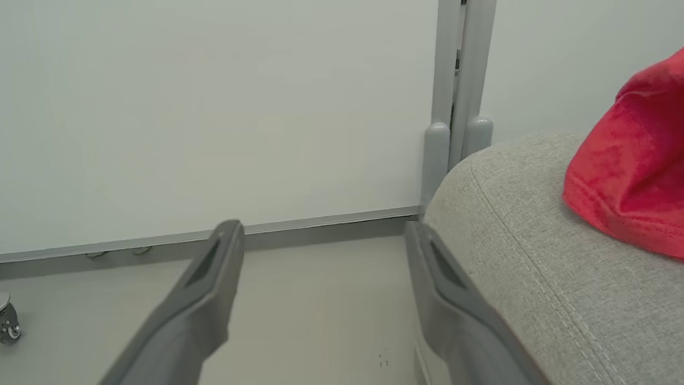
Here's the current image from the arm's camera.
the seat at pixel 609,333 depth value: 0.22 meters
larger camera distance the grey upright post at pixel 472,27 or point 651,77: the grey upright post at pixel 472,27
which nearer point 571,281 vs point 396,208: point 571,281
